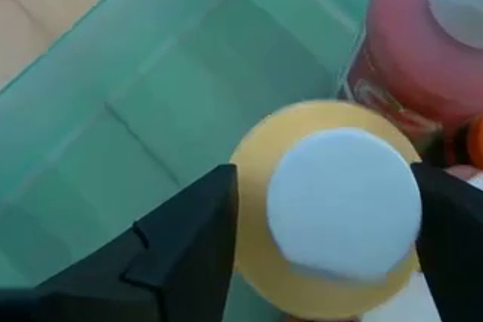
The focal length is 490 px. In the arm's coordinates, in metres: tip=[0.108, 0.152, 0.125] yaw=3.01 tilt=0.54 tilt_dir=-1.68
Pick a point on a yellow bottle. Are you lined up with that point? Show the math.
Yellow bottle: pixel (328, 216)
Spot straight below the gripper: (334, 188)
Error right in the picture: about -0.003 m
Error up in the picture: about -0.004 m
Picture right, in the arm's axes = (cos(yaw), sin(yaw)) = (cos(3.01), sin(3.01)) = (-0.991, 0.131)
Picture up, in the arm's axes = (-sin(yaw), cos(yaw)) = (-0.131, -0.991)
Move = error right * picture right + error up * picture up = -0.003 * (-0.991, 0.131) + (-0.004) * (-0.131, -0.991) = (0.003, 0.004) m
New position = tip + move = (0.108, 0.152) + (0.003, 0.004) = (0.111, 0.156) m
Distance to move = sqrt(0.003^2 + 0.004^2) = 0.005 m
Lined up (within 0.02 m)? 0.005 < 0.02, so yes
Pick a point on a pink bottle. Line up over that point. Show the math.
Pink bottle: pixel (471, 5)
Spot straight below the gripper: (334, 188)
Error right in the picture: about 0.026 m
Error up in the picture: about 0.037 m
Picture right, in the arm's axes = (cos(yaw), sin(yaw)) = (cos(3.01), sin(3.01)) = (-0.991, 0.131)
Picture up, in the arm's axes = (-sin(yaw), cos(yaw)) = (-0.131, -0.991)
Move = error right * picture right + error up * picture up = 0.026 * (-0.991, 0.131) + 0.037 * (-0.131, -0.991) = (-0.031, -0.033) m
New position = tip + move = (0.108, 0.152) + (-0.031, -0.033) = (0.077, 0.119) m
Distance to move = sqrt((-0.031)^2 + (-0.033)^2) = 0.045 m
Lined up to begin with (within 0.02 m)? 0.045 >= 0.02, so no
